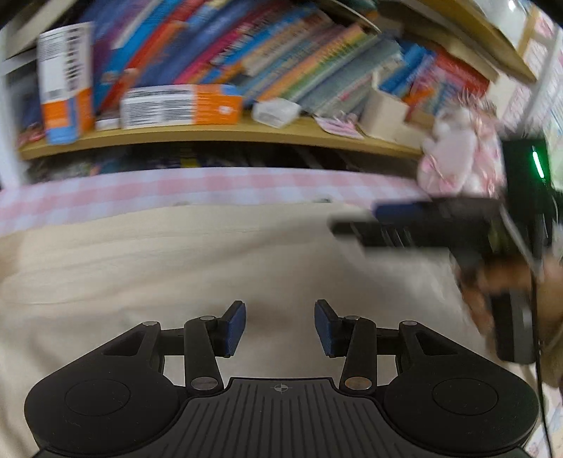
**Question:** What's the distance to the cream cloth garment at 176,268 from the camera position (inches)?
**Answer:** Close to 7.7 in.

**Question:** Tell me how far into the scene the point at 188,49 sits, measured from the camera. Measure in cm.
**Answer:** I'd estimate 24.8 cm.

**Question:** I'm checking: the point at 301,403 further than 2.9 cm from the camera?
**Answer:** Yep

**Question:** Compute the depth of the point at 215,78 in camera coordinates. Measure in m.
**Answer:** 0.290 m, roughly.

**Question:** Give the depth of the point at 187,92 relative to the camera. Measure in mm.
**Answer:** About 259 mm from the camera.

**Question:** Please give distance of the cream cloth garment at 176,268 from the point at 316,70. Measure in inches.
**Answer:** Best guess: 12.7 in.

